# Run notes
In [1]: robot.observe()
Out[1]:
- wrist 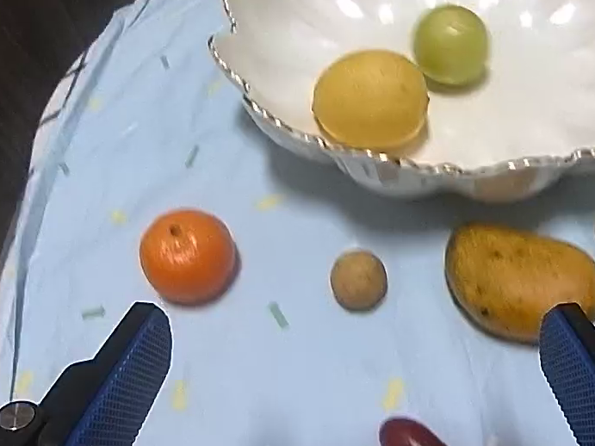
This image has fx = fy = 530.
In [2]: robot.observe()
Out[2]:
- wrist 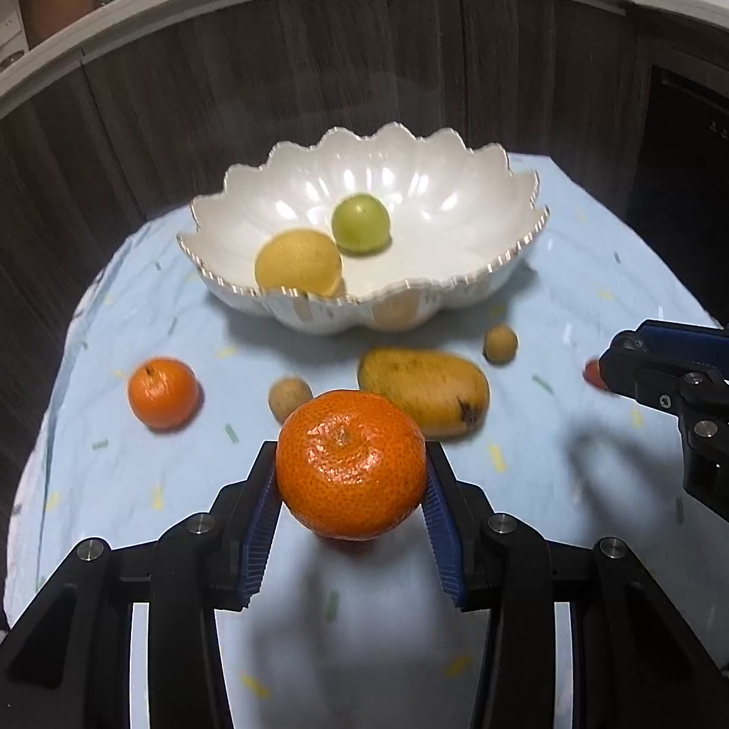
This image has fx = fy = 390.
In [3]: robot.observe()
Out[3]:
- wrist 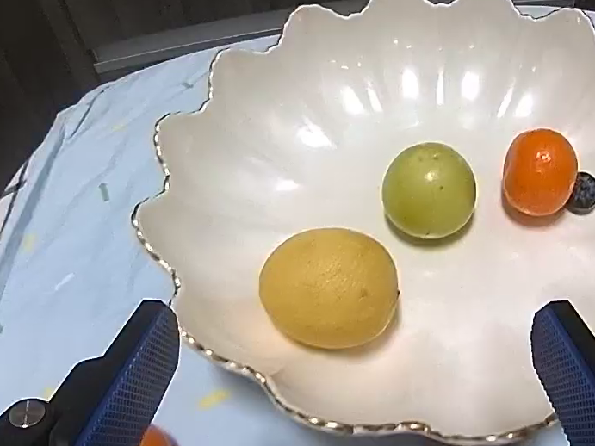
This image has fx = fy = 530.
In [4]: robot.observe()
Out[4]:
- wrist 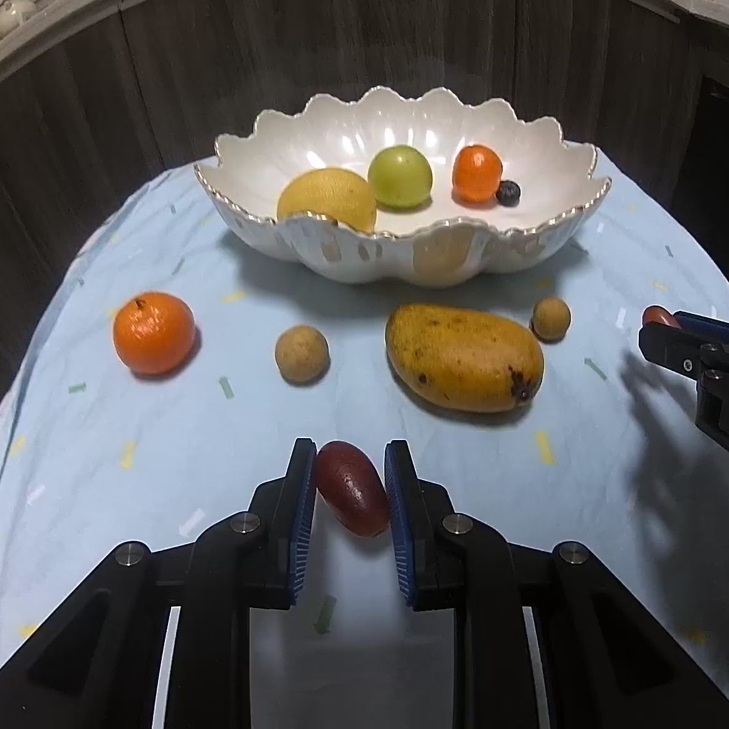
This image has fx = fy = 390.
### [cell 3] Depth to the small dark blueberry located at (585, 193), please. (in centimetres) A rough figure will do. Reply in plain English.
It's 27 centimetres away.

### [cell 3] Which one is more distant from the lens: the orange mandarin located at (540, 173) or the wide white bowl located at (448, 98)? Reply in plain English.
It would be the wide white bowl.

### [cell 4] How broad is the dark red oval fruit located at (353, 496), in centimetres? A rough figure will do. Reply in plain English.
It's about 2 centimetres across.

